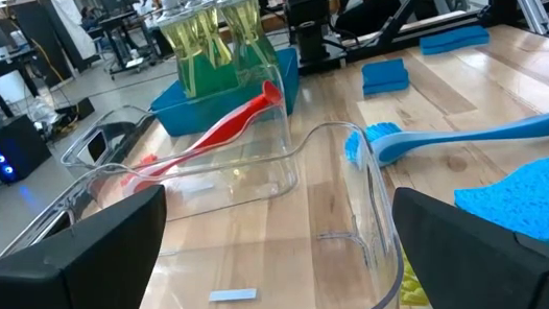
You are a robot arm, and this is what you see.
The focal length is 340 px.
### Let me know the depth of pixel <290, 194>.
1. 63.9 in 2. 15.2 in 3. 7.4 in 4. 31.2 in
2.

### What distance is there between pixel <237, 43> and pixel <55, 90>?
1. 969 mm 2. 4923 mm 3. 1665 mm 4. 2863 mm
2.

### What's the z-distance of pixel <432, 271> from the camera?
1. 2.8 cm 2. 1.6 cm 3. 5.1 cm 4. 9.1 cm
4.

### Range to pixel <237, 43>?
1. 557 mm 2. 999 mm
1.

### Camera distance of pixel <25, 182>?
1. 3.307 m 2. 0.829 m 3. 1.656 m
1.

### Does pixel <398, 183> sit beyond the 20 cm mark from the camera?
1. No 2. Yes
2.

